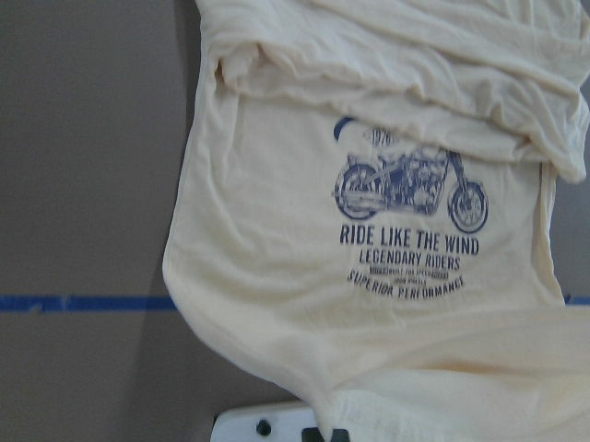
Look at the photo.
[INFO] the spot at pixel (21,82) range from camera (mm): 284
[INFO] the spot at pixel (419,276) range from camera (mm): 414
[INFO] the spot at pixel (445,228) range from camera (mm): 423
